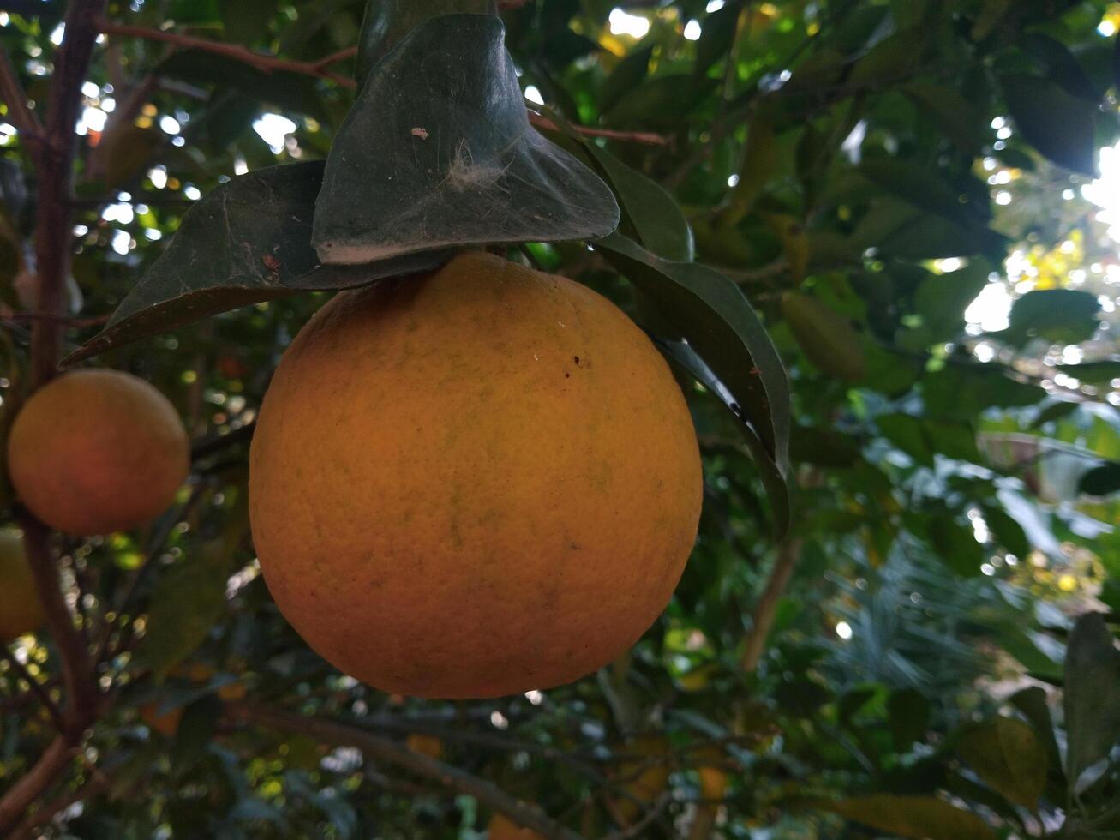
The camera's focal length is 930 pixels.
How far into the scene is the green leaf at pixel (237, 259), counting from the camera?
5.7 in

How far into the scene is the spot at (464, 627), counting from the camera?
6.5 in

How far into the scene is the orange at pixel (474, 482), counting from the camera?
6.2 in

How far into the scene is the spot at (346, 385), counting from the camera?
6.6 in

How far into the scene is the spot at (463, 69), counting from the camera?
6.2 in

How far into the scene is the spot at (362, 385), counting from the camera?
6.6 in

